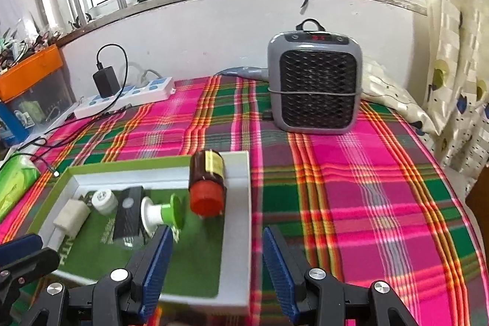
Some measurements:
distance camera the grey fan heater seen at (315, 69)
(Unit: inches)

8.6 in.

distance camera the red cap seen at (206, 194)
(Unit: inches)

7.0 in.

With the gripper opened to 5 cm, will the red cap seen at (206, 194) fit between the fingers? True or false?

True.

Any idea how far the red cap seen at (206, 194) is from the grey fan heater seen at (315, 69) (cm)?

18.2 cm.

